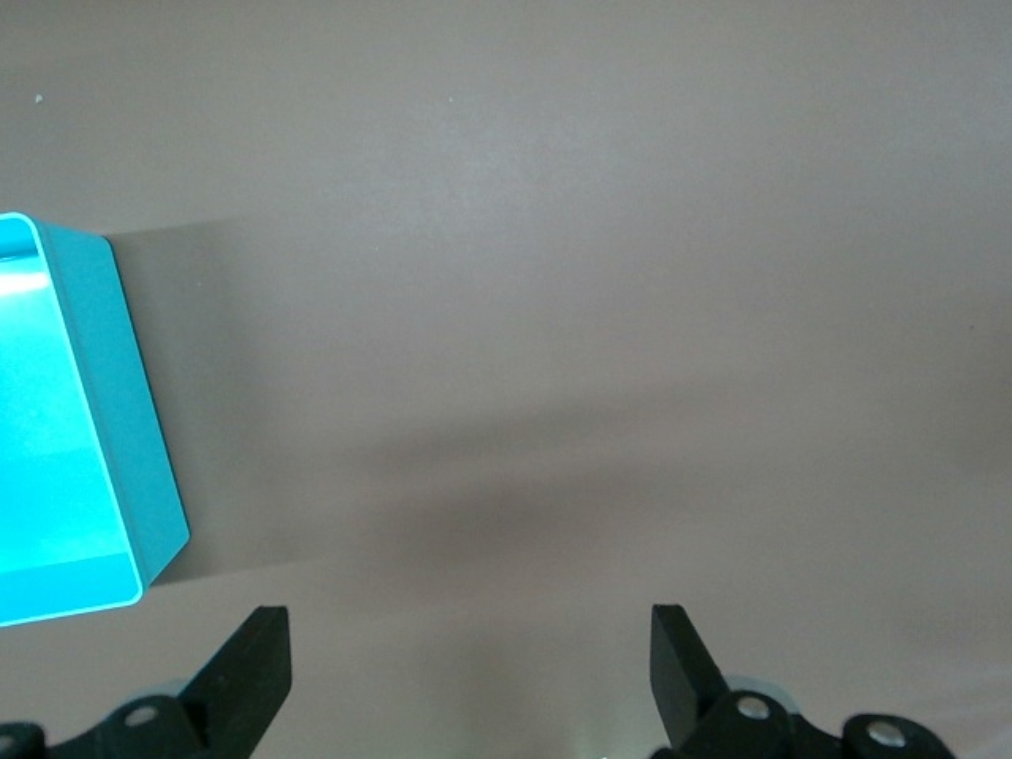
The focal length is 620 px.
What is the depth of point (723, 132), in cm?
55.1
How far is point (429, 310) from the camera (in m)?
0.57
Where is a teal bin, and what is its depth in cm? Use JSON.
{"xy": [92, 521], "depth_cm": 60.4}
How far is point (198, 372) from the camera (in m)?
0.58
